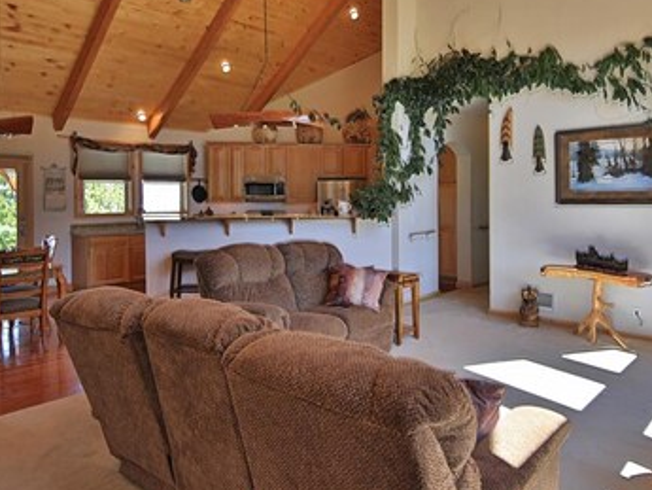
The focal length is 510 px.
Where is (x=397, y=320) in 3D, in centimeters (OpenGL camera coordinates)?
(71, -70, -494)

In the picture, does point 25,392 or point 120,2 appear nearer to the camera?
point 25,392

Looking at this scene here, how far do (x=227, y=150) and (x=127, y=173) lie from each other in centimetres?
168

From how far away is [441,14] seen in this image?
590 cm

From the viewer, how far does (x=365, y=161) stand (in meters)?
9.10

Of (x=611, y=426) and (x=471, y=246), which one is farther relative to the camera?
(x=471, y=246)

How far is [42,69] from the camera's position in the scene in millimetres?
6828

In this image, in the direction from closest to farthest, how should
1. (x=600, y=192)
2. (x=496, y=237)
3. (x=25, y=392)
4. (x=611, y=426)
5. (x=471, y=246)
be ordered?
(x=611, y=426) → (x=25, y=392) → (x=600, y=192) → (x=496, y=237) → (x=471, y=246)

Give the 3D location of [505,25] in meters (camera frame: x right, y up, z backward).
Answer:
(2.00, 2.44, -5.32)

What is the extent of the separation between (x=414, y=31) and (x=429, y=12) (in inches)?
11.4

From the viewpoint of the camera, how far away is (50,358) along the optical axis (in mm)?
4702

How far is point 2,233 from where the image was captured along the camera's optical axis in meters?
7.57

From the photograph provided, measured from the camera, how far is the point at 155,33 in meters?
6.90

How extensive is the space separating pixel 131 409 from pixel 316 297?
7.19ft

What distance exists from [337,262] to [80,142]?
5418 mm

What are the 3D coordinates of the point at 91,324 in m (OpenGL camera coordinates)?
(-0.98, -0.32, -2.27)

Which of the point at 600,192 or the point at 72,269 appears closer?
the point at 600,192

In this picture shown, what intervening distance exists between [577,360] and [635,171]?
1.94 metres

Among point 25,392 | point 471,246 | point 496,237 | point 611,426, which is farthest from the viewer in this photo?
point 471,246

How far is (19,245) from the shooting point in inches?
302

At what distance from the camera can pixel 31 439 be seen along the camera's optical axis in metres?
3.25

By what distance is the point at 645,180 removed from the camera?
465cm

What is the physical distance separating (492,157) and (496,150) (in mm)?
100
